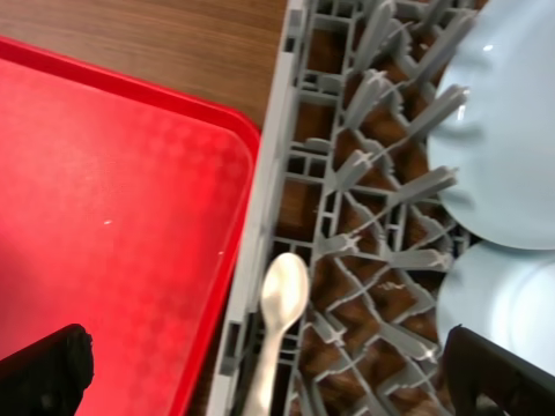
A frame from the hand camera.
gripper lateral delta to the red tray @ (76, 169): left by 16.5 centimetres
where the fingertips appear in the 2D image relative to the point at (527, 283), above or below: below
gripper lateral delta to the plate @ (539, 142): right by 16.5 centimetres
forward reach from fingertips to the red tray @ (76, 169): 23.2 centimetres
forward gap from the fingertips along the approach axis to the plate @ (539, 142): 15.2 centimetres
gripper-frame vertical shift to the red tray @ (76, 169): down by 3.3 centimetres
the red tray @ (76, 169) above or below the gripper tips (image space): above
